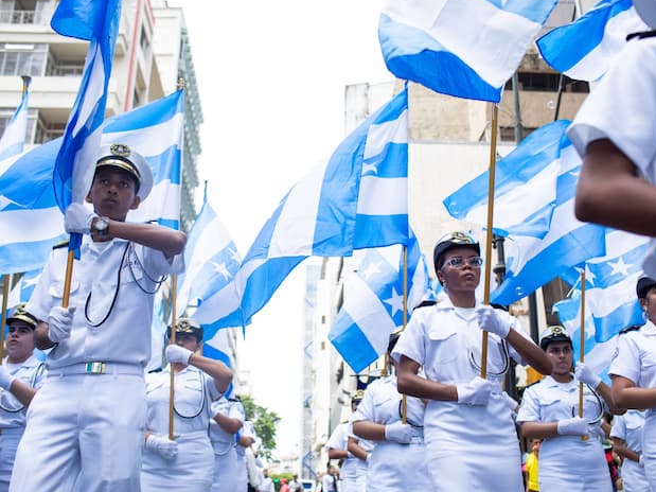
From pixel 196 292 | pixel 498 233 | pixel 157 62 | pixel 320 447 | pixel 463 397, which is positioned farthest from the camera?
pixel 320 447

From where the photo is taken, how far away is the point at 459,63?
489cm

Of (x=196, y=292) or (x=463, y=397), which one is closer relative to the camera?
(x=463, y=397)

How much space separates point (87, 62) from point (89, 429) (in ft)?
8.41

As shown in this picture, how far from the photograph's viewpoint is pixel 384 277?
10184mm

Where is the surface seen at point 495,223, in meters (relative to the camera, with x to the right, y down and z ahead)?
(1.55, -0.21, 7.18)

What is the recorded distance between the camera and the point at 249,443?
12.2m

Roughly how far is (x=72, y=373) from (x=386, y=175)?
4446 millimetres

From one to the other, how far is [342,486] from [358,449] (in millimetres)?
3587

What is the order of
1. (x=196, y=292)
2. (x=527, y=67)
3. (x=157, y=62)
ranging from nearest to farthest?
(x=196, y=292) < (x=527, y=67) < (x=157, y=62)

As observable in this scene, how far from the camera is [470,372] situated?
5.11 meters

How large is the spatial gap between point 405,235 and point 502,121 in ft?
72.1

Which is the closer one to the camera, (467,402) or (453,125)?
(467,402)

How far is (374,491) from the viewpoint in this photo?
7675 millimetres

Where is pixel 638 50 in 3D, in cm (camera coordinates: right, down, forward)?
(83, -52, 206)

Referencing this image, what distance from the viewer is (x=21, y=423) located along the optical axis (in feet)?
24.0

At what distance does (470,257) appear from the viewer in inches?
210

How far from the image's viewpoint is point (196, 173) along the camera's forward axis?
64671 millimetres

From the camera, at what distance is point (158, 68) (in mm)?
45924

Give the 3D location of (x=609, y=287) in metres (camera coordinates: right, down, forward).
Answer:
(3.05, 0.45, 8.36)

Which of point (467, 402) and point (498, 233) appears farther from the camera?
point (498, 233)

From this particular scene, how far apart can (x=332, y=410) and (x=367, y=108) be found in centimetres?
2835

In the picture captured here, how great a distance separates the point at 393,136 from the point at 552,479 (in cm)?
377
